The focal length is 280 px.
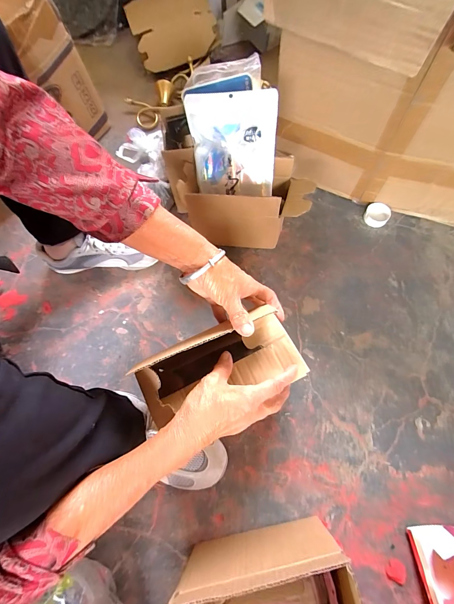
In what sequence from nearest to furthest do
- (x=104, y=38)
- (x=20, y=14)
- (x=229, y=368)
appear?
(x=229, y=368)
(x=20, y=14)
(x=104, y=38)

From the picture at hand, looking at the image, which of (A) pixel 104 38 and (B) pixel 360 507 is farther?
(A) pixel 104 38

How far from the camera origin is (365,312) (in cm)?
56.6

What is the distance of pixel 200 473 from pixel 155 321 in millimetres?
286

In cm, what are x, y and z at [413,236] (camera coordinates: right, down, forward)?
(41.4, -14.6, 62.4)

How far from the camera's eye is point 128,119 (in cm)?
81.2

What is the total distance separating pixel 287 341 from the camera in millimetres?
367

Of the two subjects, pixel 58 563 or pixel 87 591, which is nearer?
pixel 58 563

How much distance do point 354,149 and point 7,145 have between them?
569 millimetres

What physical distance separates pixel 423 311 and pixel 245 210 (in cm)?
40.6

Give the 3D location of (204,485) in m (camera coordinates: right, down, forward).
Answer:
(-0.035, 0.288, 0.442)

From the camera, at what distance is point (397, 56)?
0.364m

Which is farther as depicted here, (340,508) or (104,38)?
(104,38)

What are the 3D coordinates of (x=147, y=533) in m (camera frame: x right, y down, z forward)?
(-0.127, 0.370, 0.448)

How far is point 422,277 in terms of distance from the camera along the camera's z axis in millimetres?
587

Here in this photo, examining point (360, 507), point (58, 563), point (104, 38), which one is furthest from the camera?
point (104, 38)

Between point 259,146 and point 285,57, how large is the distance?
0.532 ft

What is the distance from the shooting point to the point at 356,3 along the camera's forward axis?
36.0cm

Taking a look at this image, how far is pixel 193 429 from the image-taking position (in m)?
0.287

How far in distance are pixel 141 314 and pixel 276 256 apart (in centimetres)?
31.6

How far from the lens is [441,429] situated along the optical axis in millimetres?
481

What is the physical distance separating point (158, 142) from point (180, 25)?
21.07 inches

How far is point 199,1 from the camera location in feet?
2.646
